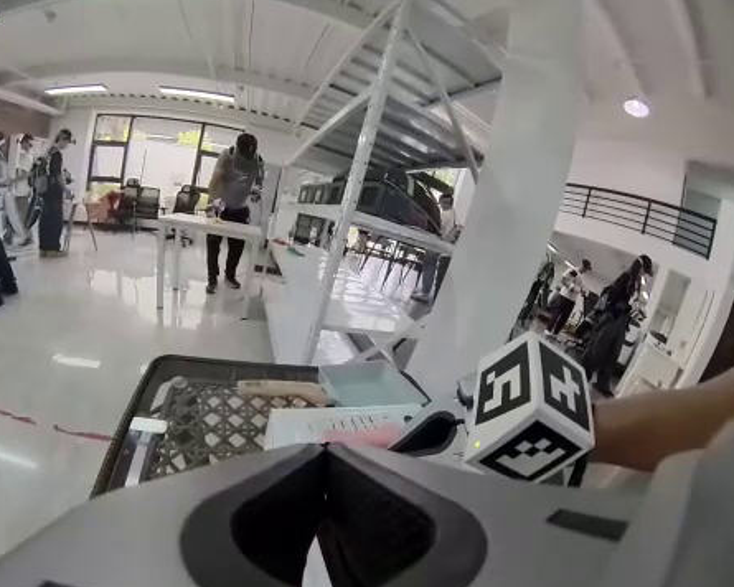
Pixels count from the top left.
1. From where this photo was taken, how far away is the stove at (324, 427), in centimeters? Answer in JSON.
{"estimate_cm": 28.8}
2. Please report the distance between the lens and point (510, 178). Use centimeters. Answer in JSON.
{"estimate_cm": 78.0}
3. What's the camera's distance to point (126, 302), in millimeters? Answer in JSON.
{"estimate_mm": 1494}
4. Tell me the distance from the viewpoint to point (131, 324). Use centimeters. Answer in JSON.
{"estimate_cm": 130.3}
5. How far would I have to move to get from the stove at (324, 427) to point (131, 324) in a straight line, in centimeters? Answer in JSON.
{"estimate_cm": 193.0}
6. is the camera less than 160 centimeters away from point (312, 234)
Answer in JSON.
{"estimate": false}
